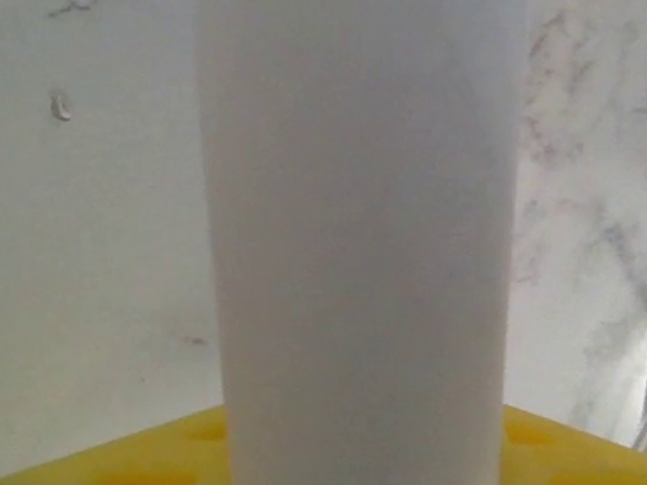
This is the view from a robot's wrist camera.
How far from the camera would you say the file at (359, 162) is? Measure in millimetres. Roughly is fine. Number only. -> 52
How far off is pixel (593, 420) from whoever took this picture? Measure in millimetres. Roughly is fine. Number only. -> 343
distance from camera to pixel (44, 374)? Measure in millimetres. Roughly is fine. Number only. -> 95
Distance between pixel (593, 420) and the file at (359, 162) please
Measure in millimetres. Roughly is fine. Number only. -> 339
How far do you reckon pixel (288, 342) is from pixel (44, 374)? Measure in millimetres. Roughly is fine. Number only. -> 54
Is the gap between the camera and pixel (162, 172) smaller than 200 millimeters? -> Yes
